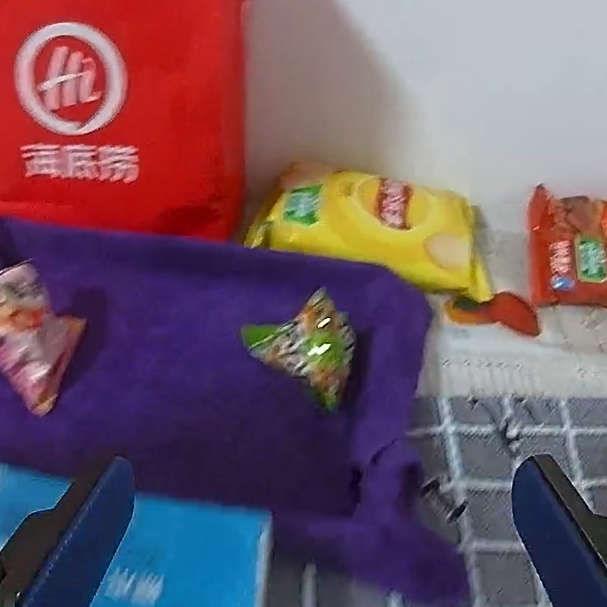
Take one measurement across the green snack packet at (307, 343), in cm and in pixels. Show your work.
Physical size ≈ 4.9 cm
Endpoints: (286, 373), (335, 307)
Apparent size = √((335 − 286)² + (373 − 307)²) = 82 px
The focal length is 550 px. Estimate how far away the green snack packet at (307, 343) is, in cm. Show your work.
Distance from the camera = focal length × physical size / apparent size = 550 × 4.9 / 82 = 32.9 cm
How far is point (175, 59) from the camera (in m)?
0.311
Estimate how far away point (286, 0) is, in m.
0.383
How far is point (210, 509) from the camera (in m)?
0.216
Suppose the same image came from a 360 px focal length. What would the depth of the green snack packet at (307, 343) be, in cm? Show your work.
Distance from the camera = focal length × physical size / apparent size = 360 × 4.9 / 82 = 21.5 cm
